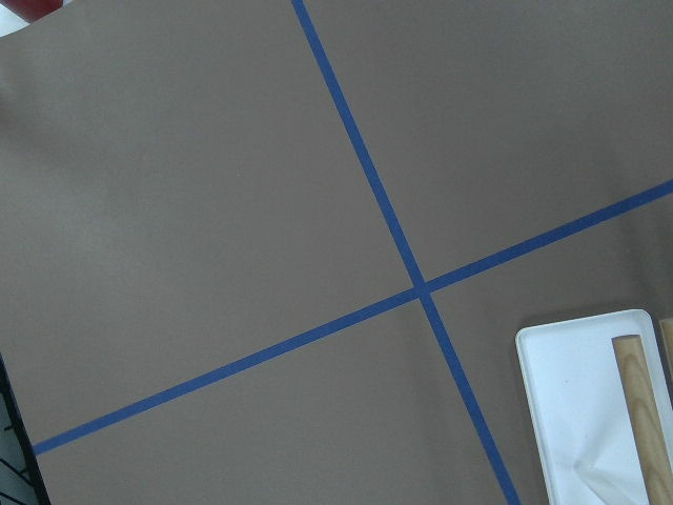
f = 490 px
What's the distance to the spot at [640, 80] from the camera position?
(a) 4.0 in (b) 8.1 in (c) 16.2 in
c
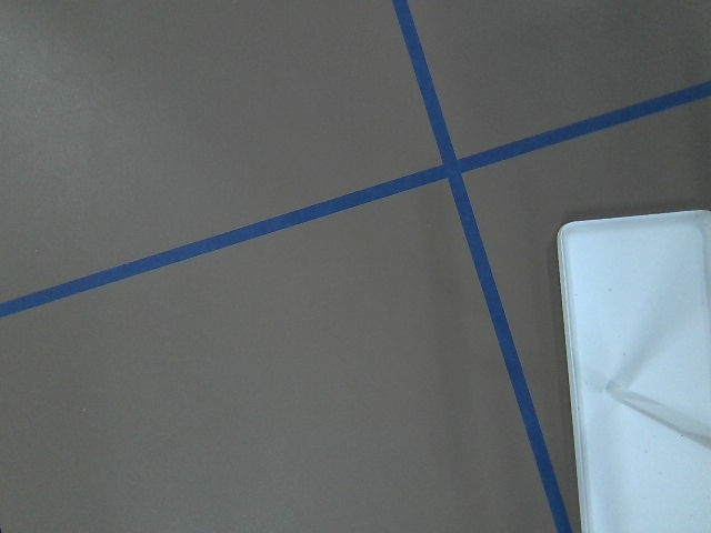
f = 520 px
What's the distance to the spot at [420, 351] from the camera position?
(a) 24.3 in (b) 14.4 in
b
